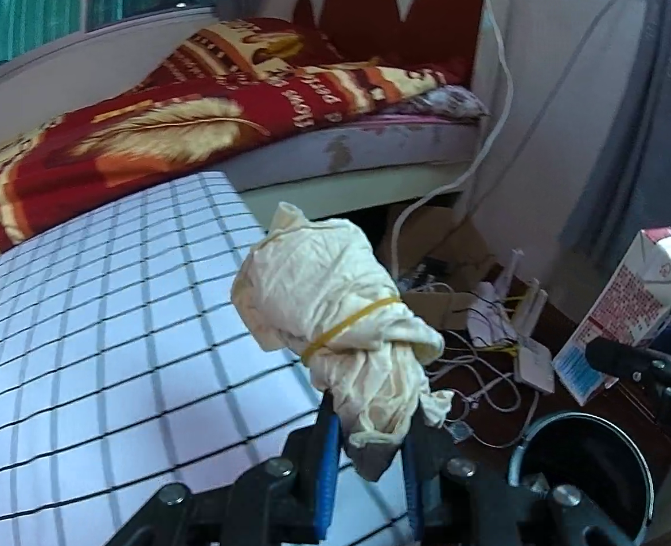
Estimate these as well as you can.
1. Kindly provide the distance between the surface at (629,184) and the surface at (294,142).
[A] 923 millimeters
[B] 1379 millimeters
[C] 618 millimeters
C
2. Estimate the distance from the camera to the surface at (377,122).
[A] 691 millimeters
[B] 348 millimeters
A
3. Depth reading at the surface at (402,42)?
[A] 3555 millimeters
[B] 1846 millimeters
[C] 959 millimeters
C
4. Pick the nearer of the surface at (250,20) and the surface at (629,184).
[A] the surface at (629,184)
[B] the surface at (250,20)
A
